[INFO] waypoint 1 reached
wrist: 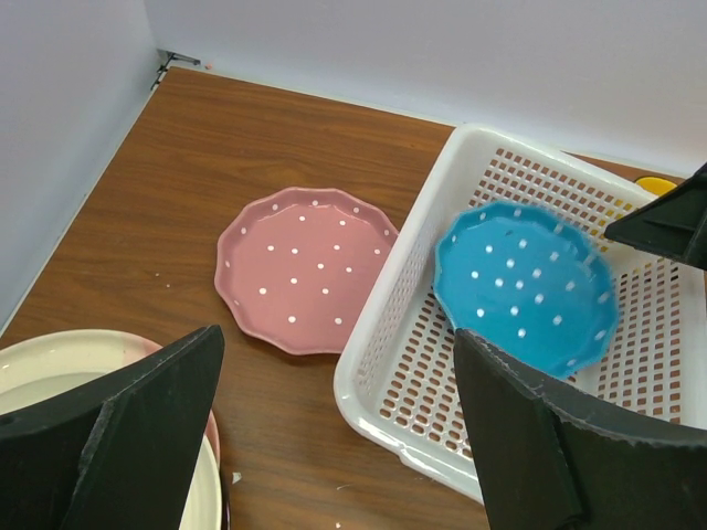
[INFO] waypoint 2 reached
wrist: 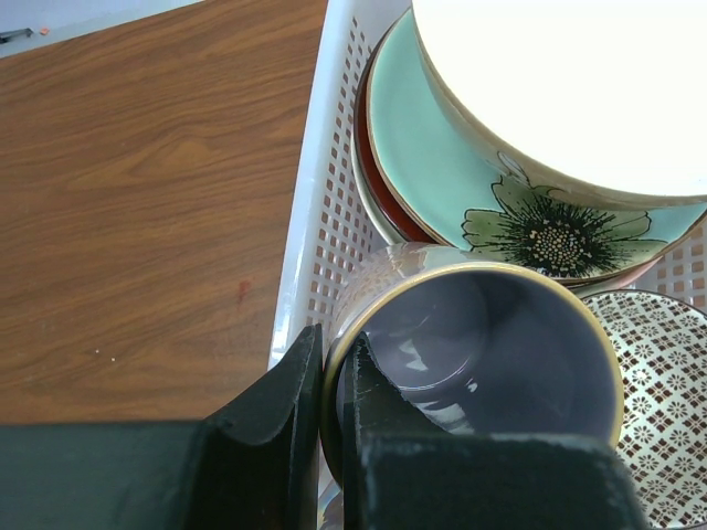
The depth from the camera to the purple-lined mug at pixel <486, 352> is 184 mm.
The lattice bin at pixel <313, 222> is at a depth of 246 mm.
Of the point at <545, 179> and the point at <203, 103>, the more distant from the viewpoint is the point at <203, 103>.
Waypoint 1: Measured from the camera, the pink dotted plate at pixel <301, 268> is 435 mm away.
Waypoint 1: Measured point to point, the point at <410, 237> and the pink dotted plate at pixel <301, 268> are 131 mm apart.
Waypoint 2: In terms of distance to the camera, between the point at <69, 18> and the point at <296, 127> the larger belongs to the point at <69, 18>.
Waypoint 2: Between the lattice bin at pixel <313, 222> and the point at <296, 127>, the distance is 161 mm.
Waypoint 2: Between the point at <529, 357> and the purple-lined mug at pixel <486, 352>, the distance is 27 mm.
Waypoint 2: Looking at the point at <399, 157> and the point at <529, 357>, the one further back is the point at <399, 157>.
